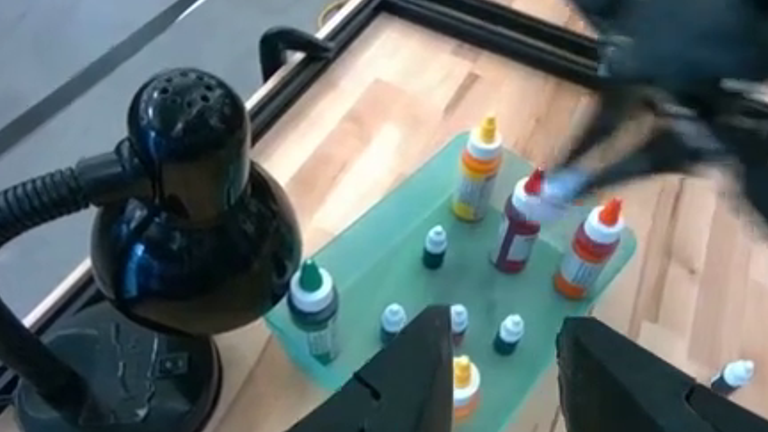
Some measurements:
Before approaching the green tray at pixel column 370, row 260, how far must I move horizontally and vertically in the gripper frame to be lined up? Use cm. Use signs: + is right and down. [-9.0, 13.9]
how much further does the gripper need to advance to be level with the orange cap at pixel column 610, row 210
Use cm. 31.7
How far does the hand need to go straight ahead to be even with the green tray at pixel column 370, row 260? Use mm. 370
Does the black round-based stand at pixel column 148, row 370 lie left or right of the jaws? left
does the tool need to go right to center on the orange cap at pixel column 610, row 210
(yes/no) Yes.
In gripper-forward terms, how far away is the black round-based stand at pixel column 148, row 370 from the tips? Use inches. 9.5
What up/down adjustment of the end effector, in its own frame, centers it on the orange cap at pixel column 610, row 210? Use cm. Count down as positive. 7.7
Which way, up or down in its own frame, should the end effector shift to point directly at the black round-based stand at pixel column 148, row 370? down
